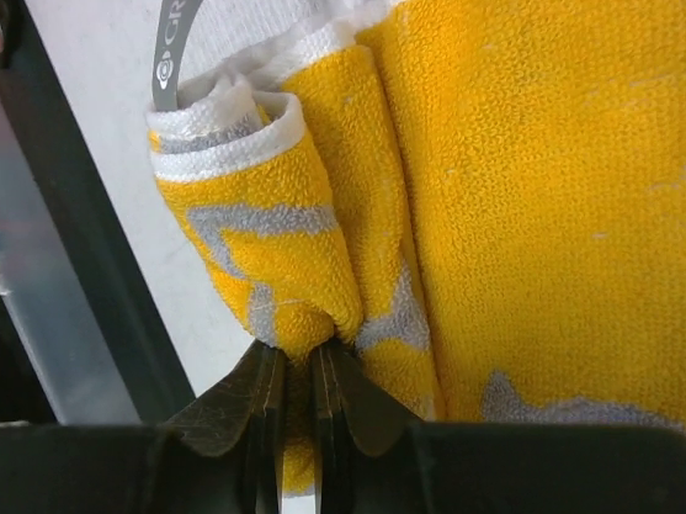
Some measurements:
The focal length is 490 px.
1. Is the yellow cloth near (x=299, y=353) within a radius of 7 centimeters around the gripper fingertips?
Yep
